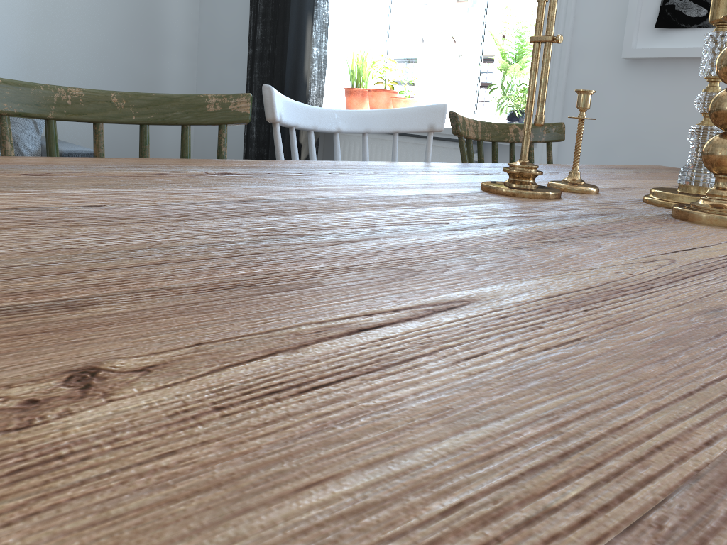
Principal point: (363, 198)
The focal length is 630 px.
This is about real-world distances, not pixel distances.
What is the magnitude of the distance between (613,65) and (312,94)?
65.9 inches

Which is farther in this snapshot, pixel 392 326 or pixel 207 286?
pixel 207 286

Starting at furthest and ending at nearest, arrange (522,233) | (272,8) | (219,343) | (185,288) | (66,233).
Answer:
(272,8)
(522,233)
(66,233)
(185,288)
(219,343)

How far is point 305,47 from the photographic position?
3543mm

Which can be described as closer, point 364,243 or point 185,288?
point 185,288

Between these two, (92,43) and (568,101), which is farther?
(92,43)

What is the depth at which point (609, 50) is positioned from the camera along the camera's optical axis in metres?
2.31

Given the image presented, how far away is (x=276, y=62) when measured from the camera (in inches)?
146

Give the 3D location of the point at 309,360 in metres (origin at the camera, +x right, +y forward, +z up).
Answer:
(-0.02, 0.24, -0.06)

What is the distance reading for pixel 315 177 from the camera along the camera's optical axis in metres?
0.87

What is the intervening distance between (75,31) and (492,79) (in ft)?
9.34

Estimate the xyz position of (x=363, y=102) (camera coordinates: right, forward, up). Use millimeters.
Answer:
(2, 3701, 565)

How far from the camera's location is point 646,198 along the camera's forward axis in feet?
2.99

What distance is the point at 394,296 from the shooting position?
1.11 feet

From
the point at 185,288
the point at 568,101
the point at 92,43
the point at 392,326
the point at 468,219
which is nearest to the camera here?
the point at 392,326

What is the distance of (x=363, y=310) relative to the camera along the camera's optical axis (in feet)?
1.02

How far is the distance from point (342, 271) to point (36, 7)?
4.45 metres

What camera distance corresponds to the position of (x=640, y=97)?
7.30 feet

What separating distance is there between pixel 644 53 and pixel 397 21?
1925 mm

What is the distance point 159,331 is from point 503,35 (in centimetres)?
323

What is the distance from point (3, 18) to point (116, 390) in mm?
4524

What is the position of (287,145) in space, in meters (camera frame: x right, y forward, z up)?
(-0.45, 3.66, 0.31)

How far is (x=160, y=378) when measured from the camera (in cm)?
22
